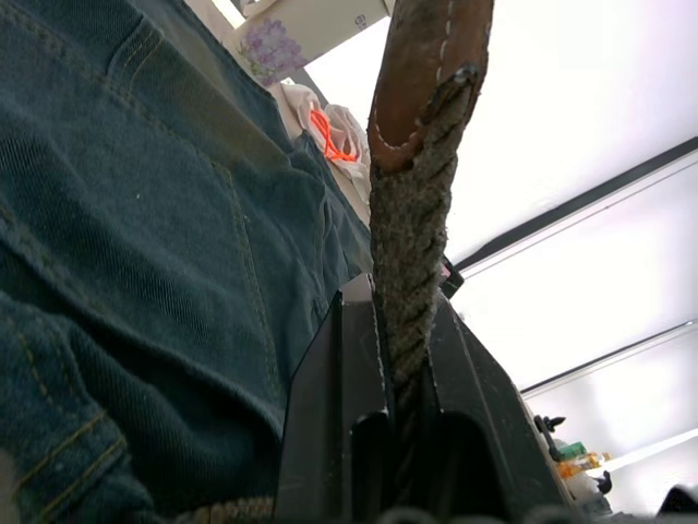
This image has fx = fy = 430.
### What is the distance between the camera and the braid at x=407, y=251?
About 6.3 centimetres.

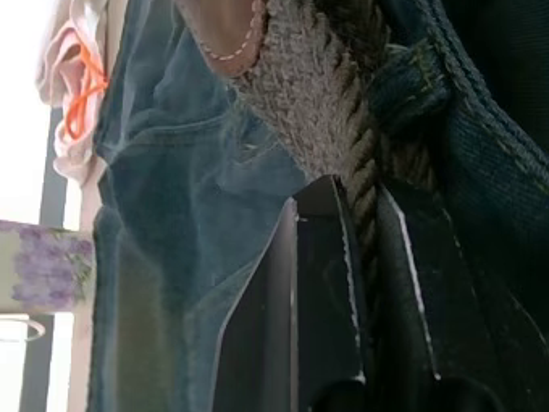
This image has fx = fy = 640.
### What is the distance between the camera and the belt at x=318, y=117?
About 10.5 centimetres.

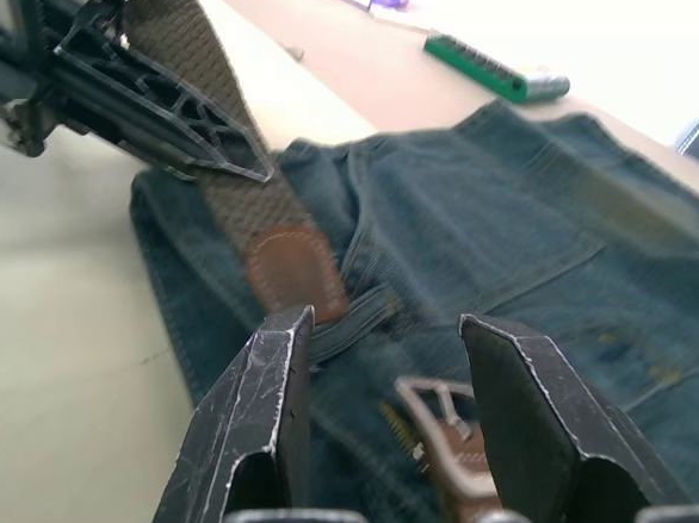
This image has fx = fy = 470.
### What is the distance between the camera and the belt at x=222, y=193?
About 16.6 centimetres.

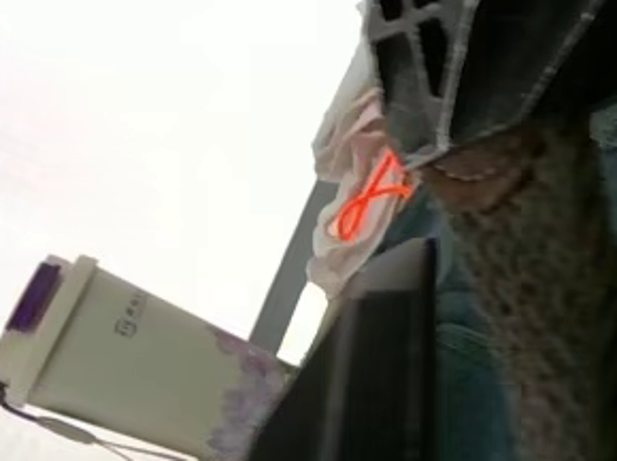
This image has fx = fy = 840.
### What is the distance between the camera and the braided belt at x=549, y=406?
About 8.1 centimetres.

